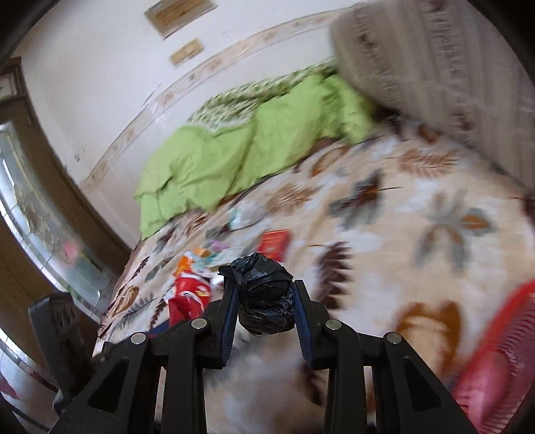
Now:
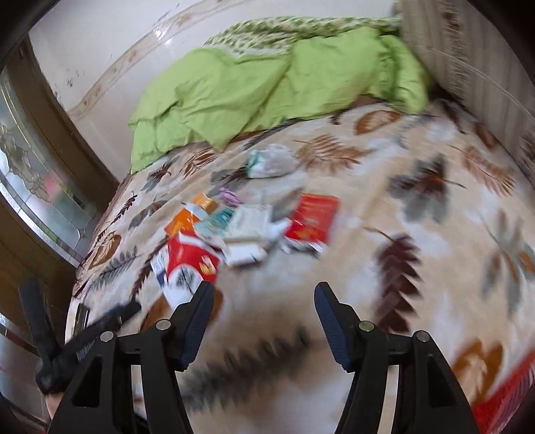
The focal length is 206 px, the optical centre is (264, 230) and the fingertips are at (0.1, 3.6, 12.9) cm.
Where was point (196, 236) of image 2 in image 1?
[193, 273]
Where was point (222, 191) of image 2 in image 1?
[213, 242]
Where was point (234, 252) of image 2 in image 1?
[217, 277]
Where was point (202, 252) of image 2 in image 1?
[198, 283]
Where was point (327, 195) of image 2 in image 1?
[282, 229]
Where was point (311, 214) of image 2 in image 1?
[270, 245]
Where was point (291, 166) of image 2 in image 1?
[259, 215]
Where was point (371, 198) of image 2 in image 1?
[314, 223]
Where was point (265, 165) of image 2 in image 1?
[241, 218]
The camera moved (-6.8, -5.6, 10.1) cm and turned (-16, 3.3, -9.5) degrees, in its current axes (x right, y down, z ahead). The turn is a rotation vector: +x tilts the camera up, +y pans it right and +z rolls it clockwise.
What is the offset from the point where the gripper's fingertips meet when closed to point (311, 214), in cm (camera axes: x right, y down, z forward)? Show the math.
In image 1: (270, 245)
Lens distortion: small
Corrected for the turn = (270, 245) rotated by (16, -3.3, 9.5) degrees = (260, 187)
Shift in x = 260 - 311 = -51 px
Pixels from centre = 260 - 264 = -4 px
Depth = (focal length * move right - pixels from centre * move ahead) / shift = (206 * (-6.8) - (-4) * 10.1) / (-51) = (-1400.8 - (-40.4)) / (-51) = -1360.4 / (-51) = 26.7 cm
Right of the camera ~ 6.3 cm
Down from the camera ~ -2.1 cm
Offset = (right, down, depth) - fingertips = (6.3, -2.1, 26.7) - (0.1, 3.6, 12.9) = (6.2, -5.7, 13.8) cm
Is that point where the fingertips would close? no
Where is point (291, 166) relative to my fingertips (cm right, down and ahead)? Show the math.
In image 1: (259, 215)
Lens distortion: small
Corrected for the turn = (259, 215) rotated by (16, -3.3, 9.5) degrees = (254, 153)
Shift in x = 254 - 291 = -37 px
Pixels from centre = 254 - 264 = -10 px
Depth = (focal length * move right - pixels from centre * move ahead) / shift = (206 * (-6.8) - (-10) * 10.1) / (-37) = (-1400.8 - (-101)) / (-37) = -1299.8 / (-37) = 35.1 cm
Right of the camera ~ 4.8 cm
Down from the camera ~ -11.5 cm
Offset = (right, down, depth) - fingertips = (4.8, -11.5, 35.1) - (0.1, 3.6, 12.9) = (4.7, -15.1, 22.2) cm
Is that point where the fingertips would close? no
